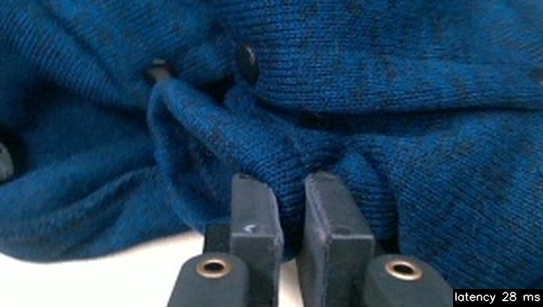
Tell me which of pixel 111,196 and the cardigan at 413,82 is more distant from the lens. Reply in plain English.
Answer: Ranking pixel 111,196 and the cardigan at 413,82 by depth, the farther comes out as pixel 111,196.
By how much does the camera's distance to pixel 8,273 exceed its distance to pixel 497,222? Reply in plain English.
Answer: Pixel 8,273 is more remote from the camera than pixel 497,222 by 0.065 metres.
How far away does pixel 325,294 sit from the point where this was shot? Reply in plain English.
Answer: Pixel 325,294 is at a depth of 0.077 metres.
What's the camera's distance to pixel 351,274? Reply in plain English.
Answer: The camera sees pixel 351,274 at a depth of 0.076 metres.
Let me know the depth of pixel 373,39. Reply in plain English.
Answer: The depth of pixel 373,39 is 0.118 metres.
